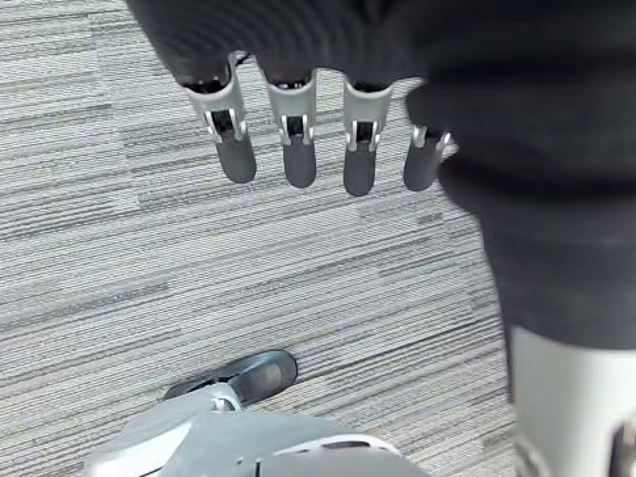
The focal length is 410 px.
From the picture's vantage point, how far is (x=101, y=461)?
0.260 meters

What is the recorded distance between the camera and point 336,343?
0.593 metres

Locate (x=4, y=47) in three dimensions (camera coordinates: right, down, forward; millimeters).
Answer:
(-393, -238, 533)

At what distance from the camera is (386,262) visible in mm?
624

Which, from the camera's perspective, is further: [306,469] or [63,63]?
[63,63]

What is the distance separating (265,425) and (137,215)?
45.3 cm

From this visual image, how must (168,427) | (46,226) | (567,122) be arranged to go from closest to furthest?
1. (567,122)
2. (168,427)
3. (46,226)

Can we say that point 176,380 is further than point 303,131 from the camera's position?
Yes

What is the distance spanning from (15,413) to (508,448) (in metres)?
0.714

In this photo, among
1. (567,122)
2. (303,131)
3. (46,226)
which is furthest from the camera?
(46,226)

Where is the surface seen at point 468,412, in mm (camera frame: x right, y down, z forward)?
(239, 276, 633)

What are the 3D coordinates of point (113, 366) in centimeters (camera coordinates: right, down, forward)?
(-26.7, 16.7, 52.2)

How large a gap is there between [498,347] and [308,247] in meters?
0.355

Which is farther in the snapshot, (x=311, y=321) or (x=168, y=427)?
(x=311, y=321)

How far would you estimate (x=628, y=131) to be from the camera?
0.143 feet

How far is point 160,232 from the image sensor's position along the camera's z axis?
1.810 feet

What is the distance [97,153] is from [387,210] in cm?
40.8

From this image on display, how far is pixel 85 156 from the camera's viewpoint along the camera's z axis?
0.541m

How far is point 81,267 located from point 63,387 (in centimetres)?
15.4

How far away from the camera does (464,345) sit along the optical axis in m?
0.643

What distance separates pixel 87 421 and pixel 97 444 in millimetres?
34

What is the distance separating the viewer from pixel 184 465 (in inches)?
5.67

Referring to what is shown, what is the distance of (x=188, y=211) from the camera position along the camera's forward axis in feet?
1.846
